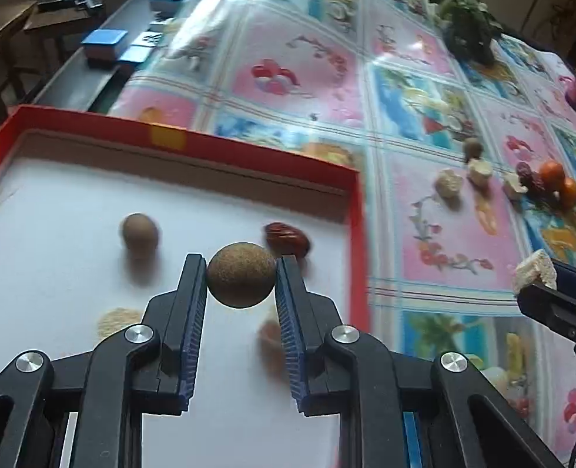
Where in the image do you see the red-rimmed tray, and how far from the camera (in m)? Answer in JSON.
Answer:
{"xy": [184, 144], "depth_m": 0.237}

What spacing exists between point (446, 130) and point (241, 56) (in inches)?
8.83

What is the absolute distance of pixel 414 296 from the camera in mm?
241

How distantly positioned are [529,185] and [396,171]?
16.6cm

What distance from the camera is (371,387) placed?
70 mm

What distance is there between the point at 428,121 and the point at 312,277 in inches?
8.91

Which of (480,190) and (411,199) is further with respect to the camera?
(480,190)

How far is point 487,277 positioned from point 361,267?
0.126 m

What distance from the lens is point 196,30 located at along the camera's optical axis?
11.82 inches

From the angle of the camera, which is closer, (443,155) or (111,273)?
(111,273)

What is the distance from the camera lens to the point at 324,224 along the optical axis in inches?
9.87

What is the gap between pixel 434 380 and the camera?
0.241ft

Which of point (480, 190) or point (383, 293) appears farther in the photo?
point (480, 190)

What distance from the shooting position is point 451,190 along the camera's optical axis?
0.933ft

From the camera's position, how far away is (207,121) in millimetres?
279

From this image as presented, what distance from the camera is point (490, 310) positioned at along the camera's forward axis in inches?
9.66

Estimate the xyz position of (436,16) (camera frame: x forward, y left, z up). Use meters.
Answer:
(0.486, -0.261, 0.345)

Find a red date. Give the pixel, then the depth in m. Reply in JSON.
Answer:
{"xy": [287, 238], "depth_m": 0.222}

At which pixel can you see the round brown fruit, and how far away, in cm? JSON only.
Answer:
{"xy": [241, 275], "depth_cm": 11.5}

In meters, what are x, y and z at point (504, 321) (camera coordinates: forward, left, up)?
(0.242, -0.170, -0.073)
